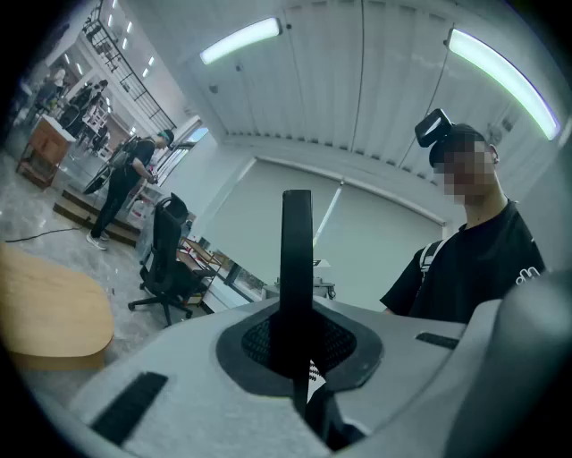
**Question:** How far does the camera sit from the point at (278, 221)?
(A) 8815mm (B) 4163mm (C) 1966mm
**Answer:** C

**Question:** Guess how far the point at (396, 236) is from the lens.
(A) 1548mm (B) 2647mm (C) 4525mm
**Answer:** A

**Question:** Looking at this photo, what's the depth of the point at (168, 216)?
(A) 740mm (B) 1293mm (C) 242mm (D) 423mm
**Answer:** A

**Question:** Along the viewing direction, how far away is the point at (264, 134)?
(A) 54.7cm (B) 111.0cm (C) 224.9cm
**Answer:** C

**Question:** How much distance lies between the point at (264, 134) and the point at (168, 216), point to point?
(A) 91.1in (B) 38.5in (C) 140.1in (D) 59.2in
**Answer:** A

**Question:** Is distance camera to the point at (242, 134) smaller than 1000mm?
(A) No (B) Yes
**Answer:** A

